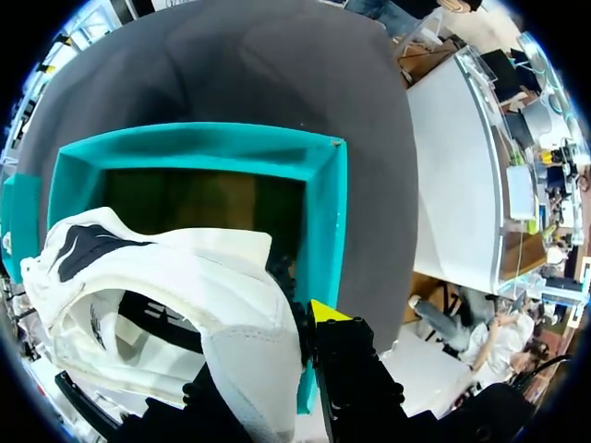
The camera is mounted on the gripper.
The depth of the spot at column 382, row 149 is 316 mm.
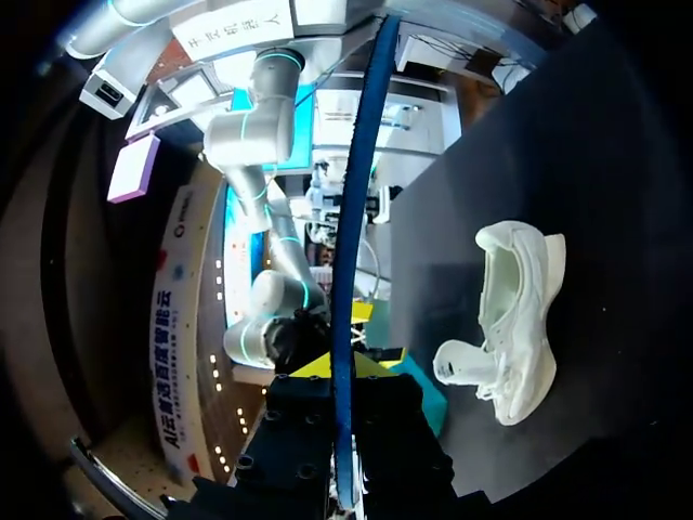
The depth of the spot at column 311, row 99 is 1339 mm.
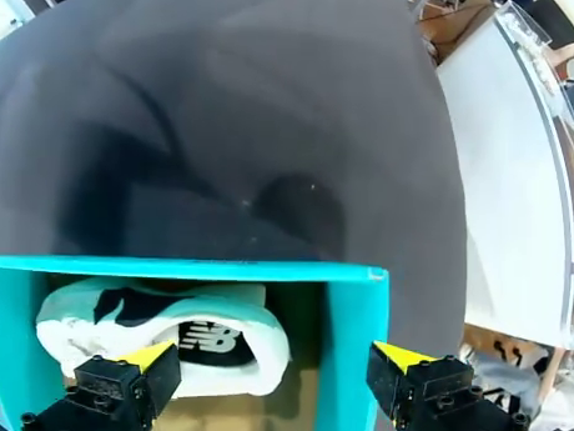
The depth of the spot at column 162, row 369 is 84 mm.
